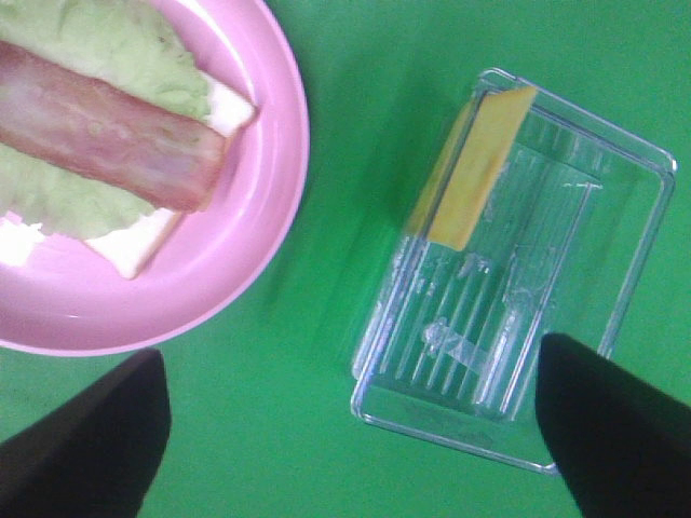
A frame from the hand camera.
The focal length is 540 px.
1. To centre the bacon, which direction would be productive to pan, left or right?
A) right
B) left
B) left
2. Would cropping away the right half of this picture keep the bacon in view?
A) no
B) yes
B) yes
